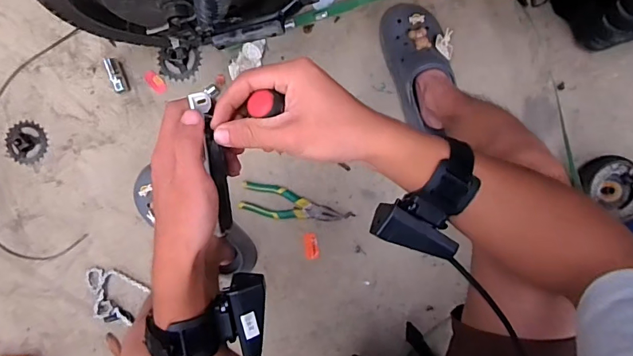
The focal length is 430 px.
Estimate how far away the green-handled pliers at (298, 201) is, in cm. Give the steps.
Opposite edges: (243, 187), (355, 215)
True size across the line of sight ≈ 22.4 cm
Size in the image = √((355 − 243)² + (215 − 187)²) = 115 px
Depth = focal length × true size / size in the image = 430 × 22.4 / 115 = 83.8 cm
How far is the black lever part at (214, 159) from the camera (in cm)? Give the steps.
Opposite edges: (205, 90), (222, 233)
True size across the line of sight ≈ 12.1 cm
Size in the image = √((222 − 205)² + (233 − 90)²) = 144 px
Depth = focal length × true size / size in the image = 430 × 12.1 / 144 = 36.1 cm
